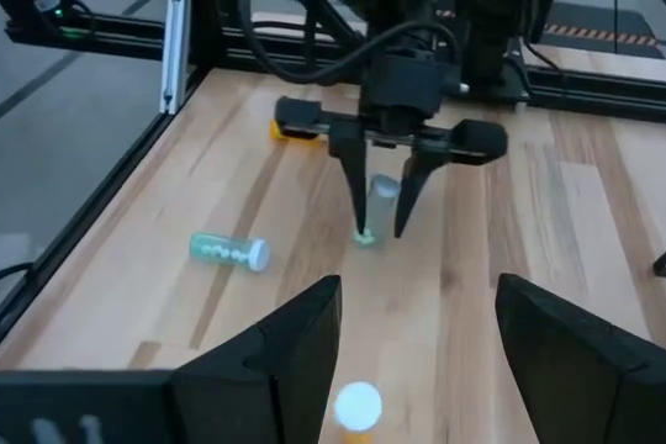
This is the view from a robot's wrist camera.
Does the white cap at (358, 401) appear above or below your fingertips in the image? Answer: below
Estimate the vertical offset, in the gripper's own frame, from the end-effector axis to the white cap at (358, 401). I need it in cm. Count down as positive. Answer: 11.5
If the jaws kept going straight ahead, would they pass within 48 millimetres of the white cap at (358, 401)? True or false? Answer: false
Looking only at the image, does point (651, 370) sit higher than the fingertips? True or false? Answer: false
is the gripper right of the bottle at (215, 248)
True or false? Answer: true
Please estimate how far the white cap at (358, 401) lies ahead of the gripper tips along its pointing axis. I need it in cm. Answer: 7.7
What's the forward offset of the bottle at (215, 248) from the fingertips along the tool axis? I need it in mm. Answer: 207
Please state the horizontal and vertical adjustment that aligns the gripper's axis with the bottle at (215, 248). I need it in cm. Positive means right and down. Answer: [-15.2, 8.1]
